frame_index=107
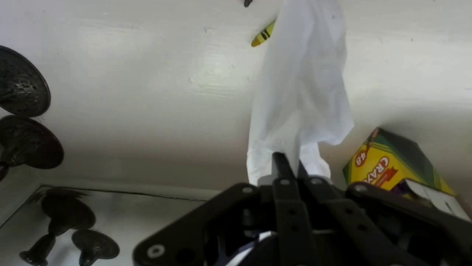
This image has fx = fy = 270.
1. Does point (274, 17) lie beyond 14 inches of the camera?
no
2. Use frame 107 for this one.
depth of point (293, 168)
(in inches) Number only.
5.8
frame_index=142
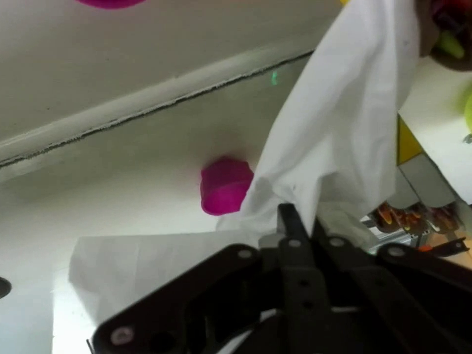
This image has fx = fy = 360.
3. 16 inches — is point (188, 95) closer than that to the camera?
yes
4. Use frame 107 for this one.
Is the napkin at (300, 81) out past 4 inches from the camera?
yes
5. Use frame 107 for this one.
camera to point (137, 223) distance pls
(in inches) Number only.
18.7
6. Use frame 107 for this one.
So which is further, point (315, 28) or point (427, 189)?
point (427, 189)
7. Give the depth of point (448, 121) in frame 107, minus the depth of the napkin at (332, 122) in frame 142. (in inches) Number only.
6.1
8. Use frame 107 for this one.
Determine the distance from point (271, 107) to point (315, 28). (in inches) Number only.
1.8
